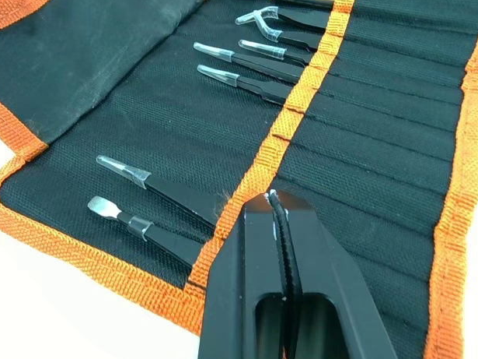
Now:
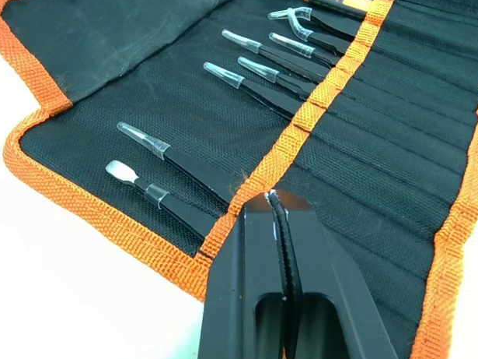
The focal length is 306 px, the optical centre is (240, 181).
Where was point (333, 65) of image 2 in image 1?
[307, 64]
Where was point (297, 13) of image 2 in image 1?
[263, 14]
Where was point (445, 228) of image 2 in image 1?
[444, 220]
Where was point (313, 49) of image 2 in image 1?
[285, 50]
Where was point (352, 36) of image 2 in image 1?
[323, 29]
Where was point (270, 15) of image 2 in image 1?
[237, 20]
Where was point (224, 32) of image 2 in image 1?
[195, 44]
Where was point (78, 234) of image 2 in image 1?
[69, 275]
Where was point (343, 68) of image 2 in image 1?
[317, 65]
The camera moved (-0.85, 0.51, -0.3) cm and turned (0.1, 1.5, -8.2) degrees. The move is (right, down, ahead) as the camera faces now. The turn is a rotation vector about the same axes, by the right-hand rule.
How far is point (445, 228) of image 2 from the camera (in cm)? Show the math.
Match in image 1: (444, 220)
Lens distortion: small
Corrected for the turn = (444, 220) rotated by (-0.1, -1.5, 8.2) degrees = (425, 248)
Shift in x = 425 − 445 = -20 px
Pixels from centre = 425 − 240 = 185 px
Depth = (focal length × move right − pixels from centre × move ahead) ÷ shift = (306 × (-0.85) − 185 × (-0.3)) ÷ (-20) = (-260.1 − (-55.5)) ÷ (-20) = -204.6 ÷ (-20) = 10.2 cm
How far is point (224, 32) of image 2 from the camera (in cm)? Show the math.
Match in image 1: (195, 44)
Lens distortion: small
Corrected for the turn = (195, 44) rotated by (-0.1, -1.5, 8.2) degrees = (207, 39)
Shift in x = 207 − 224 = -17 px
Pixels from centre = 207 − 240 = -33 px
Depth = (focal length × move right − pixels from centre × move ahead) ÷ shift = (306 × (-0.85) − (-33) × (-0.3)) ÷ (-17) = (-260.1 − 9.9) ÷ (-17) = -270 ÷ (-17) = 15.9 cm
